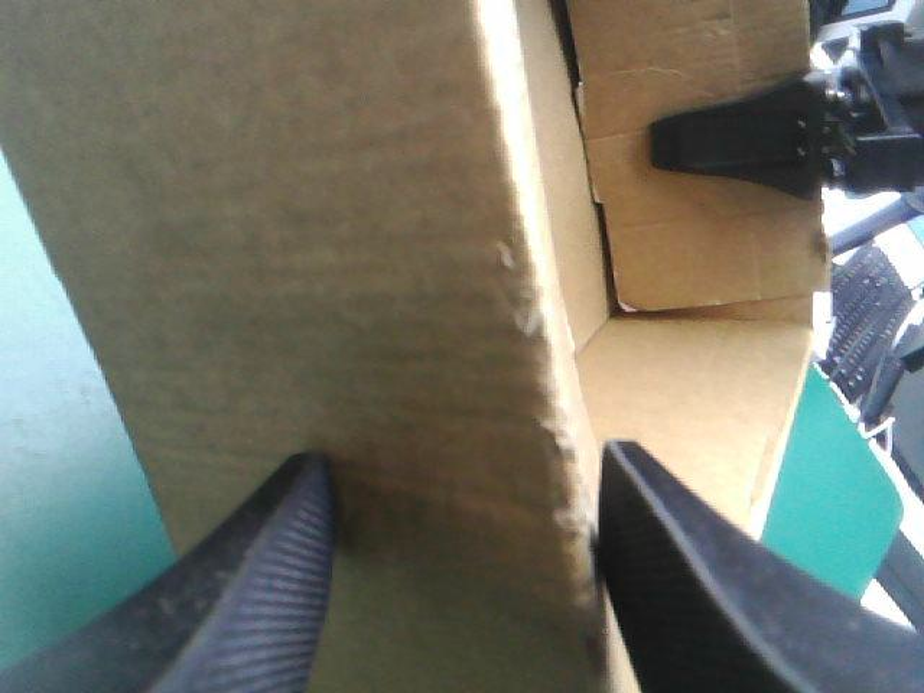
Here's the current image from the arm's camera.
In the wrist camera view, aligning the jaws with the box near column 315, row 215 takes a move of 0.02 meters left and 0.05 meters up.
